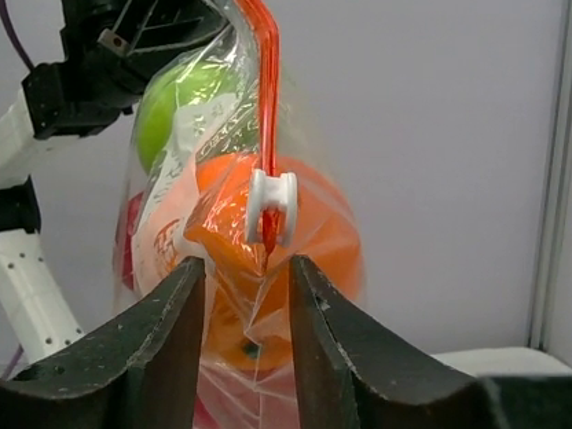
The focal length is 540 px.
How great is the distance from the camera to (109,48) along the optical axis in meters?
0.34

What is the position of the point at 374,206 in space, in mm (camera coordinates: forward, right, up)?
(932, 151, 14)

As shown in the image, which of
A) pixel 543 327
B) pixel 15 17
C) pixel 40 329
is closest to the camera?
pixel 40 329

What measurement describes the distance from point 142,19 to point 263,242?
0.824 ft

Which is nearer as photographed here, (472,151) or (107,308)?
(107,308)

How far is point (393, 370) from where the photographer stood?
7.8 centimetres

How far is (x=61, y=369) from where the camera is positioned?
7.3 centimetres

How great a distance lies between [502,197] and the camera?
98.0cm

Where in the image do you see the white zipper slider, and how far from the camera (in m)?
[270,204], 0.160 m

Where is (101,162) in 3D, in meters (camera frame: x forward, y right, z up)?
(0.812, -0.284, 0.080)

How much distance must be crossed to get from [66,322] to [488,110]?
0.75 meters

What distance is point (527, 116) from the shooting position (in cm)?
95.1

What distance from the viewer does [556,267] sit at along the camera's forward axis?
1003 millimetres

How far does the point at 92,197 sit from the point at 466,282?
673 mm

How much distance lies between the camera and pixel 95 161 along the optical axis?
31.88 inches

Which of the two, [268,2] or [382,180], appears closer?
[268,2]

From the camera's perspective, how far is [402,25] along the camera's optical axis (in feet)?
2.83

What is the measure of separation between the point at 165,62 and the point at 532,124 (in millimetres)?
814
